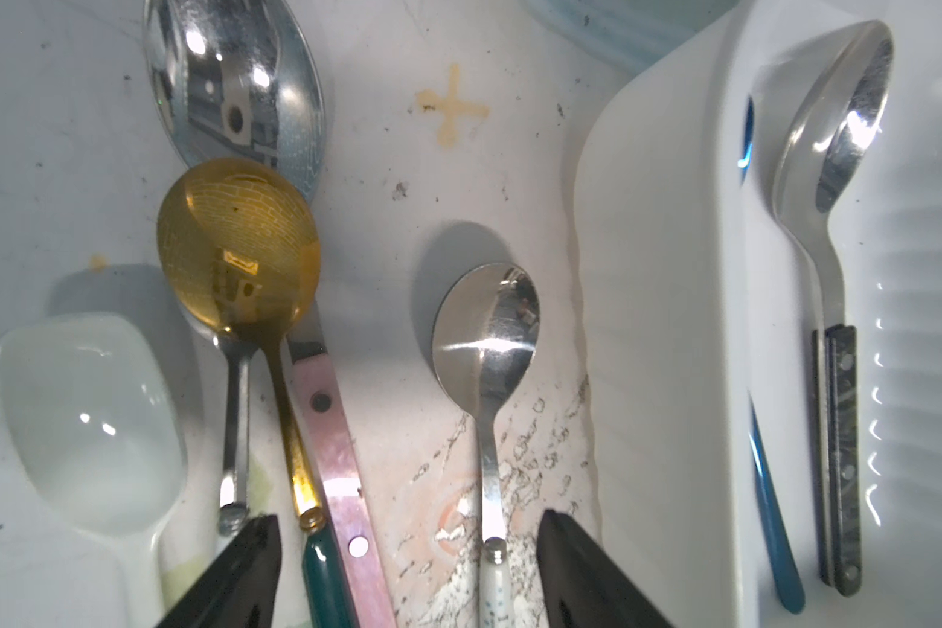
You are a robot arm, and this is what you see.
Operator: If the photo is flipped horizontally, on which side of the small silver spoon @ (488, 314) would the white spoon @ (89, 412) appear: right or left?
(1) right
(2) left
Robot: 1
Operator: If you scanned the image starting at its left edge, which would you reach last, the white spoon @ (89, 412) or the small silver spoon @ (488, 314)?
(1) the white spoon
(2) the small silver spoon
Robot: 2
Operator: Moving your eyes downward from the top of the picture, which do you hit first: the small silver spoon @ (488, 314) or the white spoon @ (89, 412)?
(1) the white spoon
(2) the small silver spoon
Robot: 2
